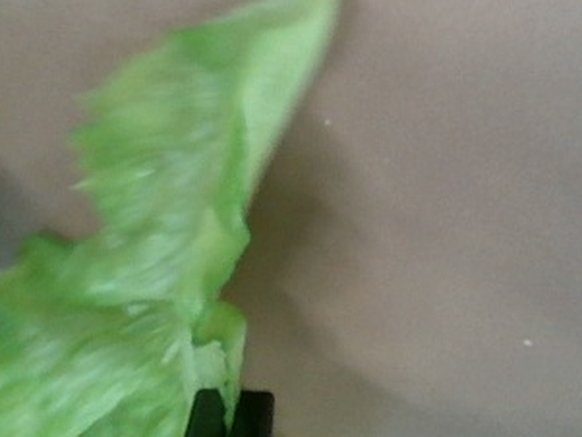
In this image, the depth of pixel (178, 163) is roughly 155 millimeters.
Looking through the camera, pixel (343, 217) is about 161 millimeters away.
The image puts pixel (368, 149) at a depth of 152 millimeters.
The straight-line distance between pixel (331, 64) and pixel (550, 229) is 54 millimeters.
